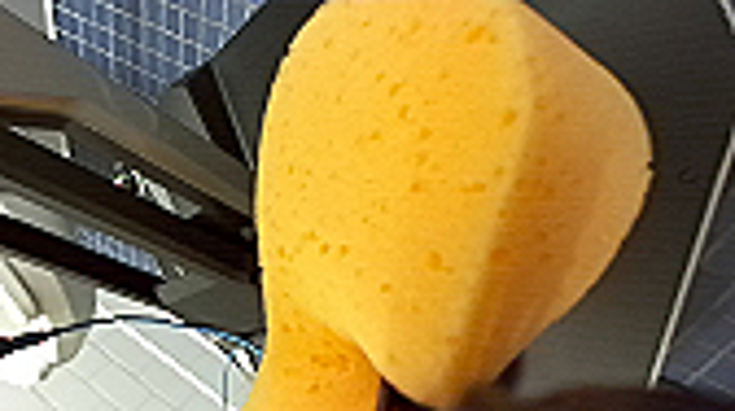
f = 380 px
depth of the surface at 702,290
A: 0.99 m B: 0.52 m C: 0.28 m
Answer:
B
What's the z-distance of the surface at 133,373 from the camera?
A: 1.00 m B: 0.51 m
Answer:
A
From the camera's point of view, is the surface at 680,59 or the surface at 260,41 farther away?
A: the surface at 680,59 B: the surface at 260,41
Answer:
B
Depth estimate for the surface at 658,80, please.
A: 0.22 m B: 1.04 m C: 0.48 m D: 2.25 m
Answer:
A
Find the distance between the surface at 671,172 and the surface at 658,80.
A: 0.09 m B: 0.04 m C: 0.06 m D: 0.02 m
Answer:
C
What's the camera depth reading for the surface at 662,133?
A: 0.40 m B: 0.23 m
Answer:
B
